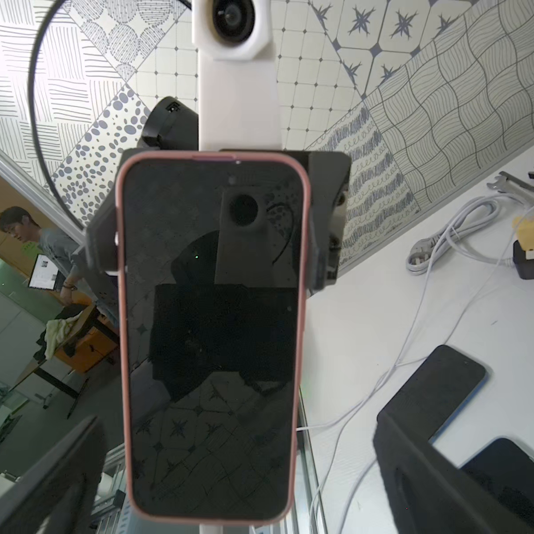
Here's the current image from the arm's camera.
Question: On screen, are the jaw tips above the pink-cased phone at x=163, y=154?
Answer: No.

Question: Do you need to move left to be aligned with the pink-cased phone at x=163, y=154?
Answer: yes

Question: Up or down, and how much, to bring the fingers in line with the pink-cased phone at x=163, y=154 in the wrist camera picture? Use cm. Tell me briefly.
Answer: Approximately 7 cm up.

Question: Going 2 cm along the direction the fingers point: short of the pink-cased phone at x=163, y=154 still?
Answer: yes

